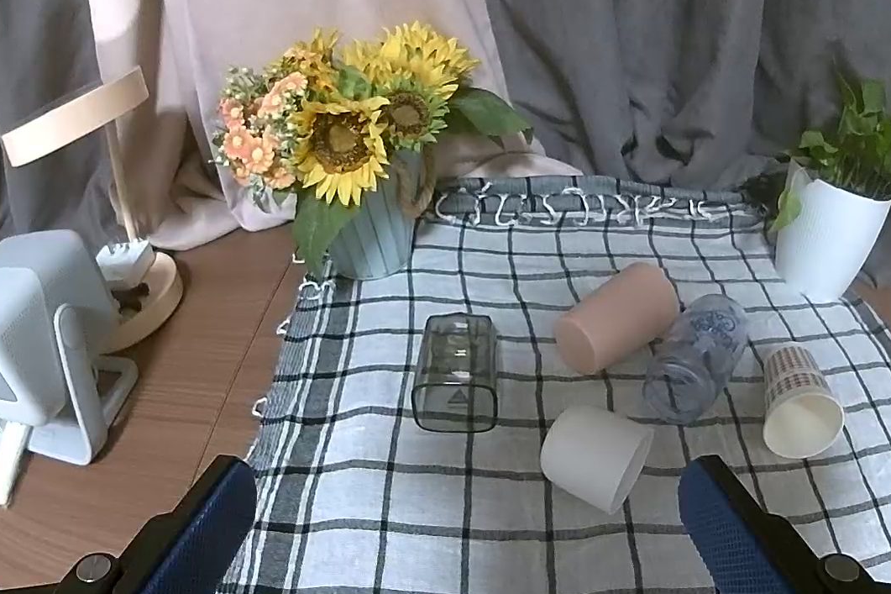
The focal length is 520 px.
To reach the horizontal middle of the picture, the pink cup at 615,328 must slide left.
The horizontal direction the white plant pot at 830,239 must move in the image to reach the checked cloth at 438,583 is left.
direction to move the sunflower pot at 371,234 to reach the lamp, left or right: left
For the sunflower pot at 371,234 to get to the white cup at 594,459, it must be dragged across the image to the right.
Since the paper cup at 800,402 won't move, the lamp must go to the right in the image to meet it.
toward the lamp, the camera-relative depth direction for the checked cloth at 438,583: farther
Pushing the sunflower pot at 371,234 to the paper cup at 800,402 moves it, in depth from the camera, closer
